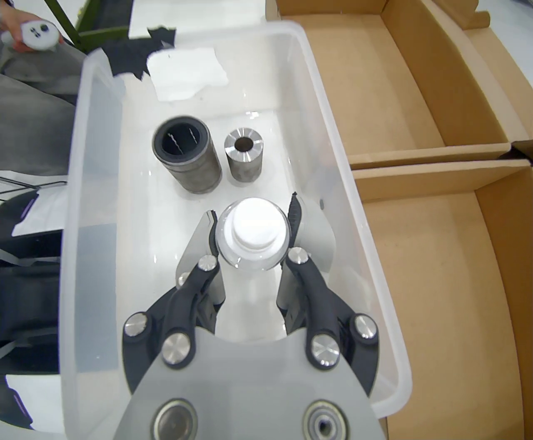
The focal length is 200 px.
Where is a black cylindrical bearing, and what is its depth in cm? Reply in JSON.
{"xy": [184, 147], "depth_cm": 20.7}
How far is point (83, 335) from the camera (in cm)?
12.2
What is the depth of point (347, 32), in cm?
30.4
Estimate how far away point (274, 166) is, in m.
0.245
